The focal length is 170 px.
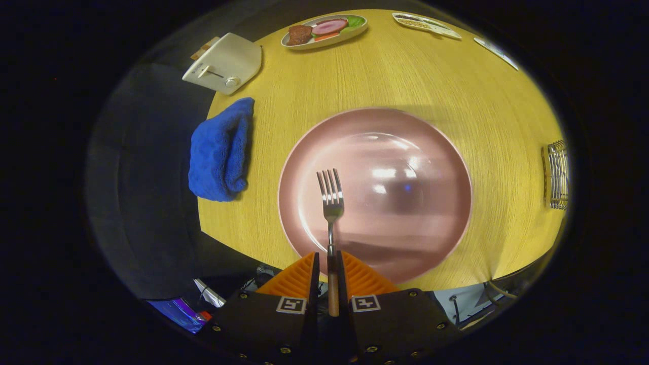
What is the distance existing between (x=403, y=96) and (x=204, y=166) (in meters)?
0.285

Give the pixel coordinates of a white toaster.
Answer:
(222,63)

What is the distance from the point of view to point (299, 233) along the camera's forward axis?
0.582 ft

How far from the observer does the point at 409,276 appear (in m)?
0.121

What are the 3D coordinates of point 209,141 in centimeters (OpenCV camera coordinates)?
(-17.2, -7.8, 18.3)

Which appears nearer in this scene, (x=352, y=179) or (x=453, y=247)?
(x=453, y=247)

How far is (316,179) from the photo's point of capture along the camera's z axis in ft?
0.594

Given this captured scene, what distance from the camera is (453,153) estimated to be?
11.1cm

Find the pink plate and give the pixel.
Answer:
[435, 151]

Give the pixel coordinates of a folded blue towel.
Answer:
(220, 151)

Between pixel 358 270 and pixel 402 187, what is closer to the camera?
pixel 358 270

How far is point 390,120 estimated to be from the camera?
137 millimetres

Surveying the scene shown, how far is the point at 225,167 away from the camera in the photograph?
0.202 metres

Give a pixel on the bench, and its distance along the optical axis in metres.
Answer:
(385, 76), 0.155 metres

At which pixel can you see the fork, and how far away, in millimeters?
[330, 203], 173 millimeters

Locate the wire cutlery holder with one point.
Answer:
(556, 175)

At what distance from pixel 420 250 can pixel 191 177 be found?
0.355 meters

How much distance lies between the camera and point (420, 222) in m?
0.138

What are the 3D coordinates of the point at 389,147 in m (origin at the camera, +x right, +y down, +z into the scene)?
(0.058, -0.047, 0.150)

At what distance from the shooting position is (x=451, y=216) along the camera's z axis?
0.393 ft

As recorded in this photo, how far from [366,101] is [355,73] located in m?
0.063

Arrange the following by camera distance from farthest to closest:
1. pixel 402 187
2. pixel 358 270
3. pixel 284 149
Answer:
pixel 284 149, pixel 402 187, pixel 358 270

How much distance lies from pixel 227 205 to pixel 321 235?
0.191m
